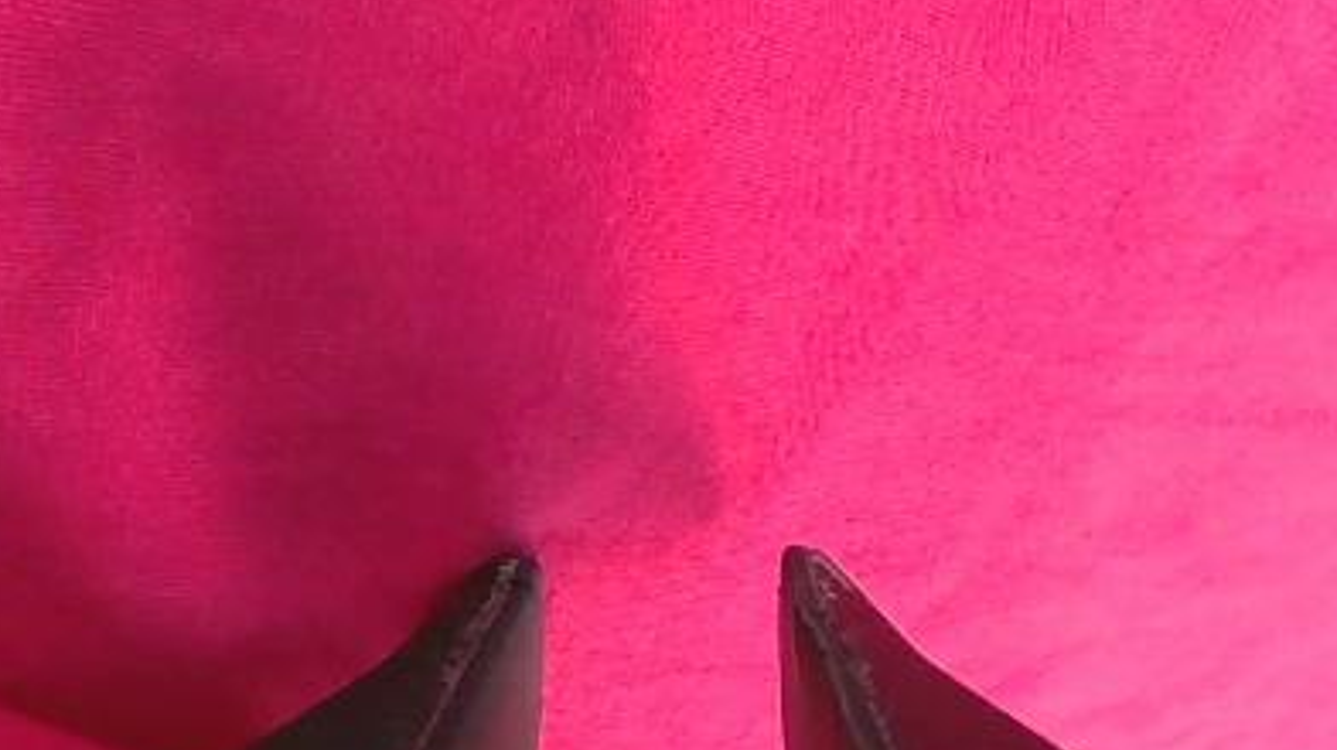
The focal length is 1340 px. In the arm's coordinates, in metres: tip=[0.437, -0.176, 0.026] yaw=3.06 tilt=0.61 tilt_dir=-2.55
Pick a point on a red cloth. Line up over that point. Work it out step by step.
Red cloth: pixel (230, 117)
Going straight down, the gripper lands at: (629, 556)
Gap right in the image ≈ -0.037 m
Gap up in the image ≈ 0.058 m
Image right, in the arm's axes = (cos(yaw), sin(yaw)) = (cos(3.06), sin(3.06)) = (-0.997, 0.082)
Image up, in the arm's axes = (-sin(yaw), cos(yaw)) = (-0.082, -0.997)
Move = gap right × image right + gap up × image up = -0.037 × (-0.997, 0.082) + 0.058 × (-0.082, -0.997) = (0.032, -0.061) m
Goal = tip + move = (0.437, -0.176) + (0.032, -0.061) = (0.469, -0.237) m
Length of the move = √(0.032² + (-0.061)²) = 0.069 m
Lined up to begin with (within 0.02 m)? 0.069 ≥ 0.02, so no
